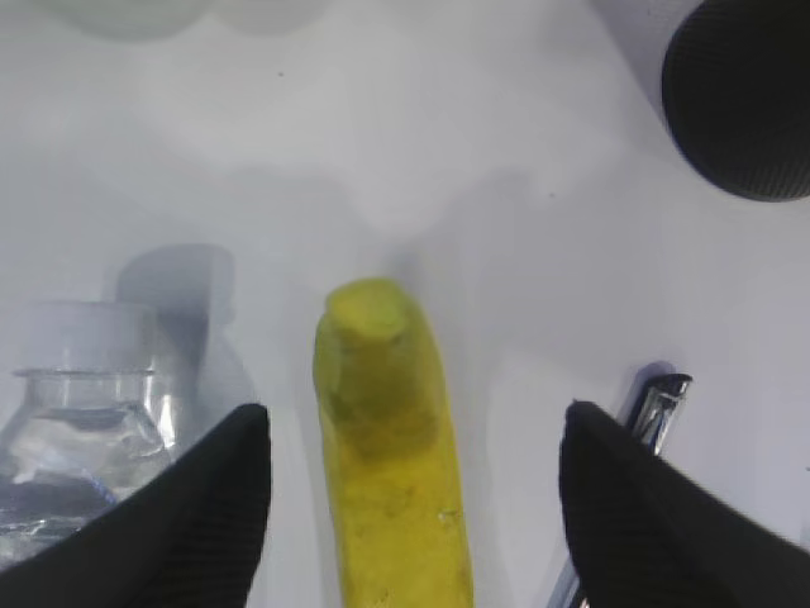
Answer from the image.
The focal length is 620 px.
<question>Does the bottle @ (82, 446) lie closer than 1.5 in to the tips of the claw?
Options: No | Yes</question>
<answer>No</answer>
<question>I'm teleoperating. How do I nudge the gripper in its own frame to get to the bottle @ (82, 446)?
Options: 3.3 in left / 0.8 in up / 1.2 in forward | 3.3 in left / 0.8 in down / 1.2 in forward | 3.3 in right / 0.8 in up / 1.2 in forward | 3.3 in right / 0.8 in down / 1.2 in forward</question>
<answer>3.3 in left / 0.8 in down / 1.2 in forward</answer>
